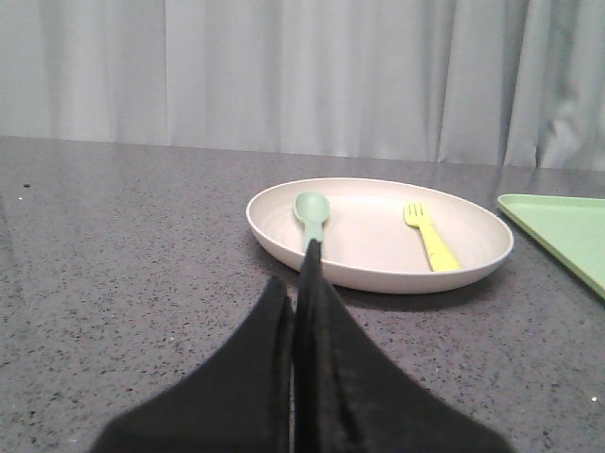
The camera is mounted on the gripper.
distance camera to the pale grey-green spoon at (312, 215) (cm): 44.2
the surface at (116, 320) depth estimate (cm): 28.9
depth reading for the small yellow fork at (430, 241) (cm): 40.6
nearer to lens (the surface at (354, 226) / the surface at (554, 276)): surface at (554, 276)
less depth (the surface at (440, 320) vs the surface at (437, 139)): surface at (440, 320)
direct distance the surface at (440, 320)–the small yellow fork at (430, 241) (cm): 10.7
the surface at (224, 121) behind the surface at (402, 377) (depth) (cm): 67.4
